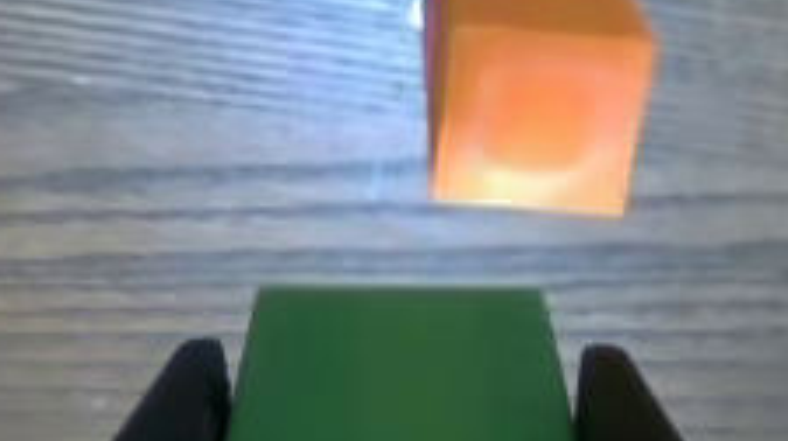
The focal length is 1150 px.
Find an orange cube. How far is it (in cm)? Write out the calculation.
Location: (544, 50)
Opposite edges: (432, 80), (649, 93)
Apparent size = √((649 - 432)² + (93 - 80)²) = 217 px
Physical size ≈ 2.8 cm
Depth = focal length × physical size / apparent size = 1150 × 2.8 / 217 = 14.8 cm
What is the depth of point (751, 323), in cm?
25.5
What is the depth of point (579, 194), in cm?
15.3
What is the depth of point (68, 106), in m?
0.232
